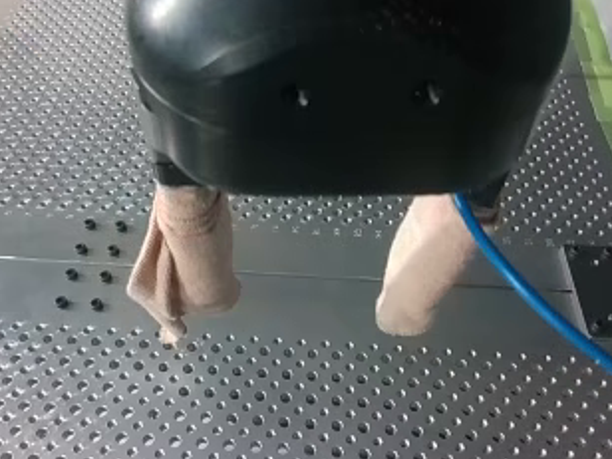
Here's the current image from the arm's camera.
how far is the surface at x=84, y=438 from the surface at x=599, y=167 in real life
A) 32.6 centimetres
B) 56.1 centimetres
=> B) 56.1 centimetres
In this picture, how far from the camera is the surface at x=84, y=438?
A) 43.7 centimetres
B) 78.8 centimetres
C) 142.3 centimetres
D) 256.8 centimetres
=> A) 43.7 centimetres
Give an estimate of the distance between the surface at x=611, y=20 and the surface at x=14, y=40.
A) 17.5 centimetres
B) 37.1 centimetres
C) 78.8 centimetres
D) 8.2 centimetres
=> C) 78.8 centimetres
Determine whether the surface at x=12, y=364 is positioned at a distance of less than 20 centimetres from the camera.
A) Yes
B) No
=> B) No
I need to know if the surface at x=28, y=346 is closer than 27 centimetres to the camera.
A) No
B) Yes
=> A) No
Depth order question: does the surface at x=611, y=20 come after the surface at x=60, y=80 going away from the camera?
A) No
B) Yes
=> B) Yes
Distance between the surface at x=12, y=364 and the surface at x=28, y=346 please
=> 1.8 centimetres
